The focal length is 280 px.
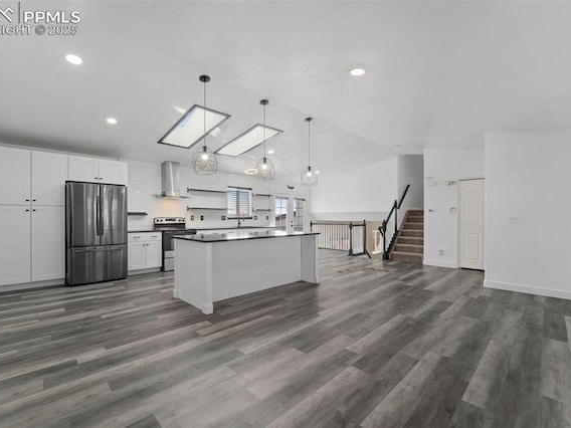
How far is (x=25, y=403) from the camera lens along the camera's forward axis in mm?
1805

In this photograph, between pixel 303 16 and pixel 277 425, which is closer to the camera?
pixel 277 425

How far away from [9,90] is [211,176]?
4.61 m

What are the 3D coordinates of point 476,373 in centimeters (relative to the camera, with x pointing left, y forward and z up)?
(-151, 228, -127)

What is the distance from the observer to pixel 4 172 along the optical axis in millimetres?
4424

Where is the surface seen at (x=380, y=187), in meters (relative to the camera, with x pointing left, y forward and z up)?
(-3.21, 9.64, 0.91)

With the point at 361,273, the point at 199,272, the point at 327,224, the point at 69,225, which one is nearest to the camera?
the point at 199,272

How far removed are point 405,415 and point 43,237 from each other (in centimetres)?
588

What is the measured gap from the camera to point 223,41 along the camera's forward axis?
280 centimetres

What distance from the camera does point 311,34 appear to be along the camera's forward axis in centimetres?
261

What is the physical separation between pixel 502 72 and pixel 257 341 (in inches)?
146

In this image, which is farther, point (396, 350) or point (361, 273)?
point (361, 273)

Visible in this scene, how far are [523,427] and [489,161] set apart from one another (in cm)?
444

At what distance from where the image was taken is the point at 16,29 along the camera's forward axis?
8.93ft

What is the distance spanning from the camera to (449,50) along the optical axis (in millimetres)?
2700

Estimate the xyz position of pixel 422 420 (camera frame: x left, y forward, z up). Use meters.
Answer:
(-0.83, 1.74, -1.26)

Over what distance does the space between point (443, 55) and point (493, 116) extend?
77.6 inches

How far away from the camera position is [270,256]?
4.75 metres

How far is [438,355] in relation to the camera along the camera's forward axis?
256cm

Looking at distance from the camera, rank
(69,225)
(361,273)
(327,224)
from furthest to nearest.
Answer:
(327,224) > (361,273) > (69,225)

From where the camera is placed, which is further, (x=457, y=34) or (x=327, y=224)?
(x=327, y=224)

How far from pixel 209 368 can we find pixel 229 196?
6495 mm

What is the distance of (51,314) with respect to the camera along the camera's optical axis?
11.3ft
